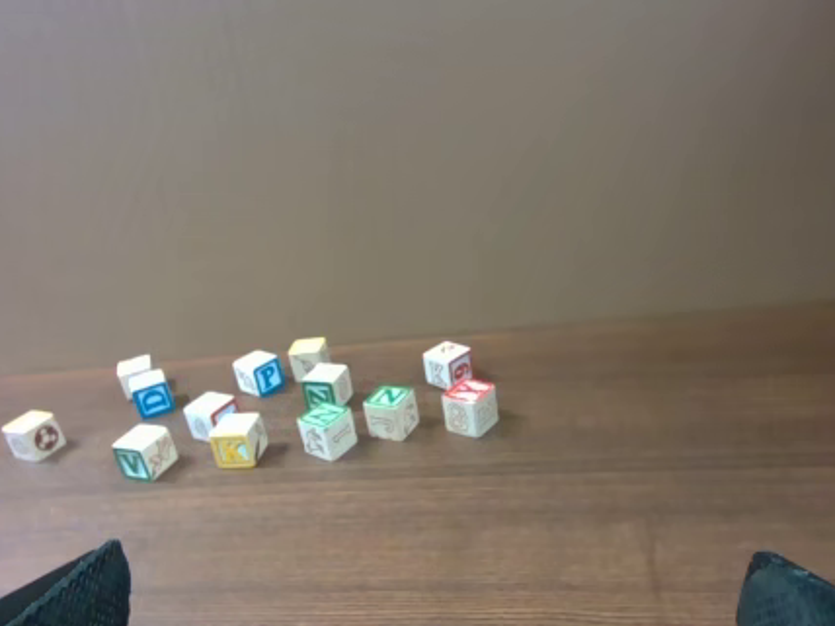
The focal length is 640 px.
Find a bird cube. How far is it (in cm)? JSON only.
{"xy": [36, 437], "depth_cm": 52.1}
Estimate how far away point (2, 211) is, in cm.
63.3
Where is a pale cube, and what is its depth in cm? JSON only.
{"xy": [143, 449], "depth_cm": 46.5}
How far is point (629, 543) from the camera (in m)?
0.349
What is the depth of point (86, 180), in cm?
61.2
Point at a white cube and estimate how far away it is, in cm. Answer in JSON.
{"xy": [326, 426], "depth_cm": 45.8}
